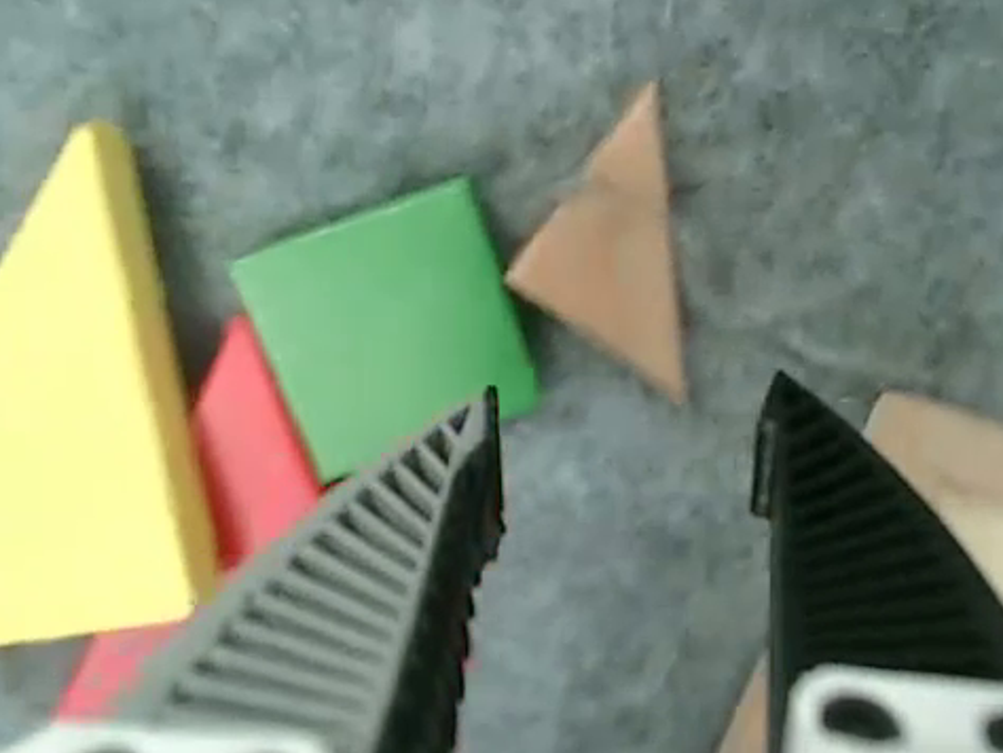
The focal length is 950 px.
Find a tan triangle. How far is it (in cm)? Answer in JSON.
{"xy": [612, 259], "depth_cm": 14.8}
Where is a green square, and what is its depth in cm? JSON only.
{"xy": [386, 322], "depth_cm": 14.0}
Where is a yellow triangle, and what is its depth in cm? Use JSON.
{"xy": [51, 428], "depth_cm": 13.3}
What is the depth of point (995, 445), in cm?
15.8
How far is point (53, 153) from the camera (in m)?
0.139
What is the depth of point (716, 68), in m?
0.146
